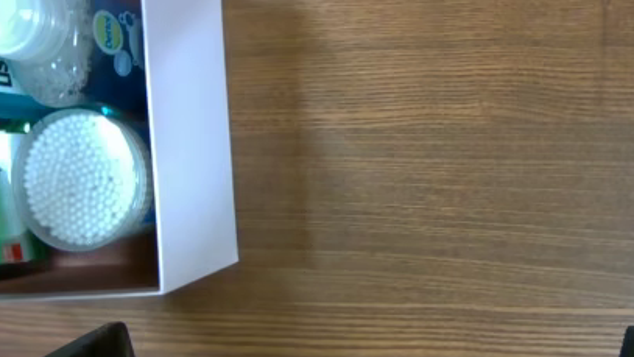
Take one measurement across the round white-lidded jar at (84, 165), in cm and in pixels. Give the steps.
Physical size ≈ 8.0 cm
Edges: (84, 109), (84, 250)
Size in the image = 250 - 109 = 141 px
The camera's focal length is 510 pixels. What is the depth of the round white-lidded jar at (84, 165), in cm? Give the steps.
Distance from the camera = focal length × physical size / size in the image = 510 × 8.0 / 141 = 28.9 cm
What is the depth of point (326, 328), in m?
0.347
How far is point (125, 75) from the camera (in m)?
0.293
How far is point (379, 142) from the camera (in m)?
0.341
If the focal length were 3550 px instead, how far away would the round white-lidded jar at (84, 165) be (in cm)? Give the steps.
Distance from the camera = focal length × physical size / size in the image = 3550 × 8.0 / 141 = 201.4 cm
